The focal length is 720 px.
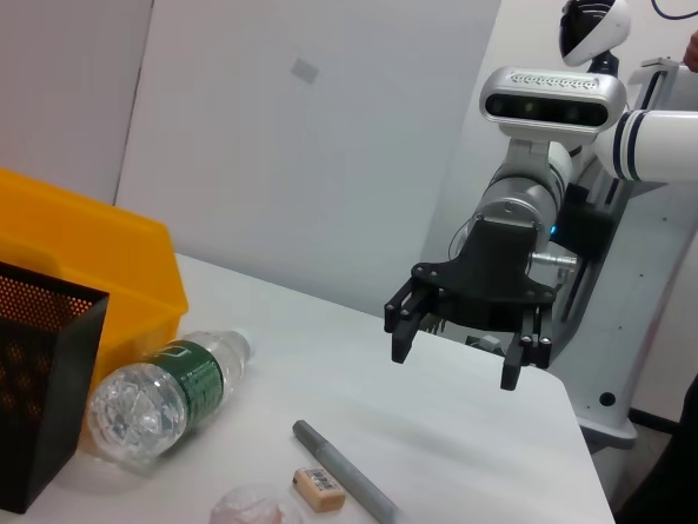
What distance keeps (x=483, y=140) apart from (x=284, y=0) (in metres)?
1.74

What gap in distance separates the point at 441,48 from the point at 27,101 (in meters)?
0.47

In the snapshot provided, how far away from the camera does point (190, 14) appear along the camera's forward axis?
0.88 meters

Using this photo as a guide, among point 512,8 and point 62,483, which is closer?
point 62,483

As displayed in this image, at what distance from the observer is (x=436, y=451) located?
0.59 metres

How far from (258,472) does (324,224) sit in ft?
1.58

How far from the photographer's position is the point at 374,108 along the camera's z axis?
89.0 cm

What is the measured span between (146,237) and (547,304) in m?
0.31

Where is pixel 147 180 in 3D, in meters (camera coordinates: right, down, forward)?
(-0.263, -0.106, 0.935)

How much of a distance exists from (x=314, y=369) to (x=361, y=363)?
65mm

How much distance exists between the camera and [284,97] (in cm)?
89.5

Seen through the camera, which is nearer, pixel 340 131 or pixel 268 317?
pixel 268 317

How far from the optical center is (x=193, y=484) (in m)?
0.46

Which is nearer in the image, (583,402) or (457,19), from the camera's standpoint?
(457,19)

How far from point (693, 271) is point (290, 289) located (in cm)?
230.8

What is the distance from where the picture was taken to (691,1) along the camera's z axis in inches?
97.42

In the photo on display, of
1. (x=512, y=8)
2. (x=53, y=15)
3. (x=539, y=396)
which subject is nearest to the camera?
(x=53, y=15)

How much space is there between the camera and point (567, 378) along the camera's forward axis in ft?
6.97

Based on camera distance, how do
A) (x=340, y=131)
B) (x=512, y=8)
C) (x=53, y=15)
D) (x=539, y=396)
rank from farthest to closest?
1. (x=512, y=8)
2. (x=340, y=131)
3. (x=539, y=396)
4. (x=53, y=15)

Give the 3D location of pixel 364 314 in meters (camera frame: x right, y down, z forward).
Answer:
(0.019, 0.066, 0.890)

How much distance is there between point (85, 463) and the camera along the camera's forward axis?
0.45 m

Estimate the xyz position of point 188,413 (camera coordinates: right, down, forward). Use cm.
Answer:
(-10.5, 10.0, 47.0)

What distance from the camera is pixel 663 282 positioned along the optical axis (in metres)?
2.01
